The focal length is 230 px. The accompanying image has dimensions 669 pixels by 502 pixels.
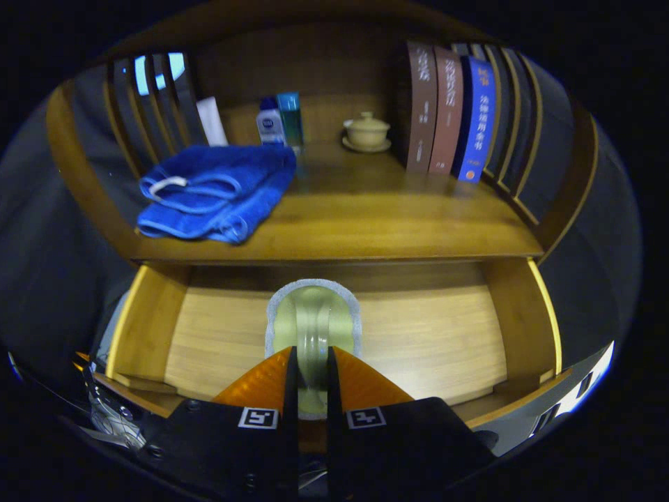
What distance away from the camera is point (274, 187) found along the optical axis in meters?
0.26

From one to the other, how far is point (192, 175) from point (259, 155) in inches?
3.53

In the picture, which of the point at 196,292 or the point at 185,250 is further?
the point at 196,292

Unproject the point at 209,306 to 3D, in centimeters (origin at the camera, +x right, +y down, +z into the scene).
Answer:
(-18.6, 9.5, 29.6)

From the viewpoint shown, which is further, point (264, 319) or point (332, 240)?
point (264, 319)

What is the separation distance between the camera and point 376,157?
0.36 metres

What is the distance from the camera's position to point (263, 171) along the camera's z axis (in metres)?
0.24

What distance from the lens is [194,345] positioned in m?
0.25

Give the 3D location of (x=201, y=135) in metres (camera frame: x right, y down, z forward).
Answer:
(-0.248, -0.261, 0.329)

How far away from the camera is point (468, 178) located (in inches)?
12.00

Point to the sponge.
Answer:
(312,314)

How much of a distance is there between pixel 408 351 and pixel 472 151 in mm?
335

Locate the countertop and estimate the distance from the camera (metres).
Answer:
(364, 223), 0.238 metres

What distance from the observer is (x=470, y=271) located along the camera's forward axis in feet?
1.07

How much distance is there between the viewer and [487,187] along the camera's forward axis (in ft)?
0.98

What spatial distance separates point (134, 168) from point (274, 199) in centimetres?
21.3

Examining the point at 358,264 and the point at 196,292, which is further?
the point at 196,292

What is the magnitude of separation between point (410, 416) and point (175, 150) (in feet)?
1.47

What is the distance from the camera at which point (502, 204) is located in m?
0.27
